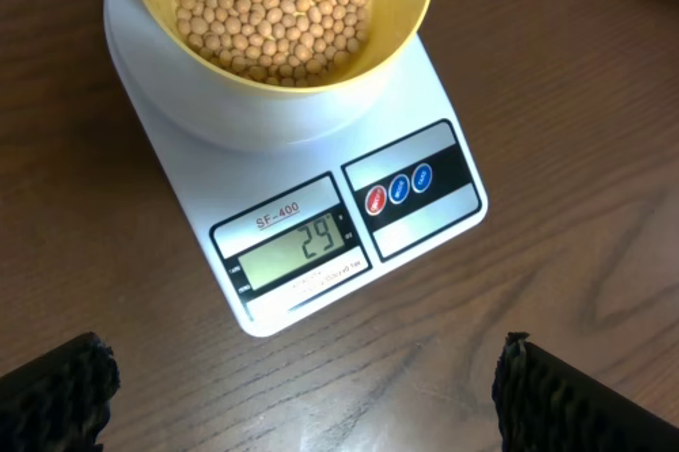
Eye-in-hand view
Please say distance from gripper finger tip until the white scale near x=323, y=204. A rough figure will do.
5 in

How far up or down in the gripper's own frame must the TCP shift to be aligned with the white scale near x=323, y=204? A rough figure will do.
1 in down

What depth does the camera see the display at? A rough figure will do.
9 in

